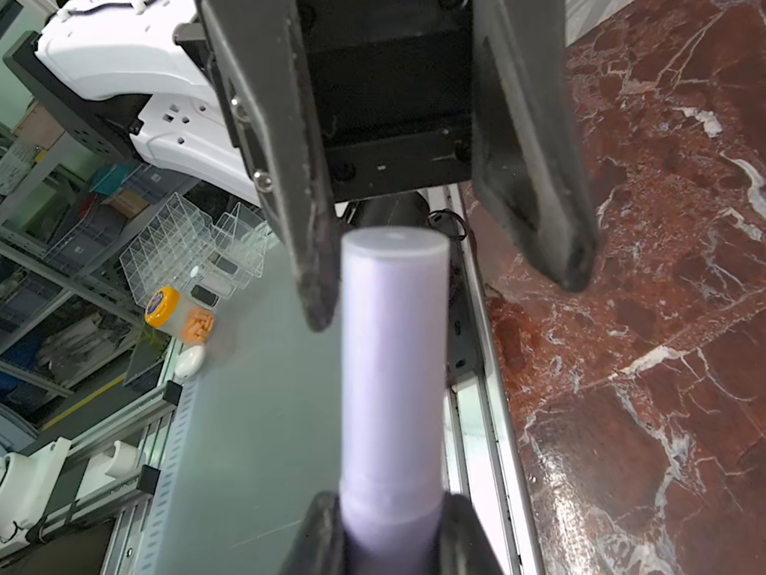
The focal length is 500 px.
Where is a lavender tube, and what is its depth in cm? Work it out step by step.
Location: (396, 261)
Opposite edges: (342, 446), (441, 449)
Size in the image = sqrt((441 - 342)^2 + (449 - 446)^2) = 99 px
Physical size ≈ 1.5 cm
Distance = focal length * physical size / size in the image = 500 * 1.5 / 99 = 7.6 cm
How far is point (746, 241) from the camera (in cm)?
36.3
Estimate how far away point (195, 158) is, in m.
0.399
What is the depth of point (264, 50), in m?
0.109
